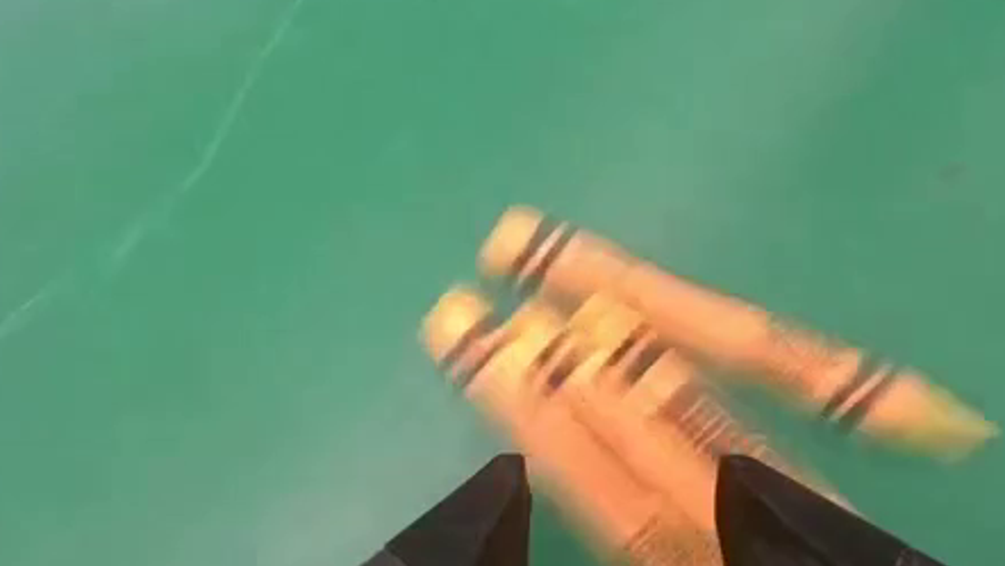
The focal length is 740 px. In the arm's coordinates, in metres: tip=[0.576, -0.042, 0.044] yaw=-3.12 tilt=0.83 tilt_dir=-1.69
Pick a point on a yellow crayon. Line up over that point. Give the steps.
Yellow crayon: at (869, 394)
Going straight down, the gripper lands at: (593, 530)
Gap right in the picture: about 0.054 m
Gap up in the picture: about 0.027 m
Picture right, in the arm's axes = (cos(yaw), sin(yaw)) = (cos(-3.12), sin(-3.12)) = (-1.000, -0.022)
Picture up, in the arm's axes = (-sin(yaw), cos(yaw)) = (0.022, -1.000)
Move = gap right * picture right + gap up * picture up = 0.054 * (-1.000, -0.022) + 0.027 * (0.022, -1.000) = (-0.053, -0.028) m
New position = tip + move = (0.576, -0.042) + (-0.053, -0.028) = (0.523, -0.070) m
Distance to move = sqrt((-0.053)^2 + (-0.028)^2) = 0.060 m
Lined up before the move (within 0.02 m)? 0.060 >= 0.02, so no
